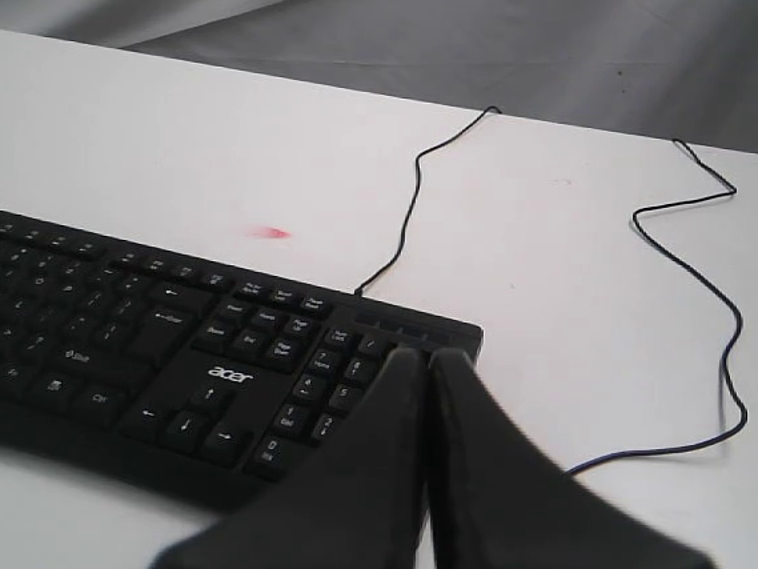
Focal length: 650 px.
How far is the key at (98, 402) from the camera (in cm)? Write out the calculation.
Real size: about 1.7 cm
Opposite edges: (92, 422), (103, 387)
Apparent size = sqrt((103 - 92)^2 + (422 - 387)^2) = 37 px
Depth = focal length * real size / apparent size = 650 * 1.7 / 37 = 29.9 cm
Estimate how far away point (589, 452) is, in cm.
33.0
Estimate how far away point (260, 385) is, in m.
0.316
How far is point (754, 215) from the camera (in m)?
0.541
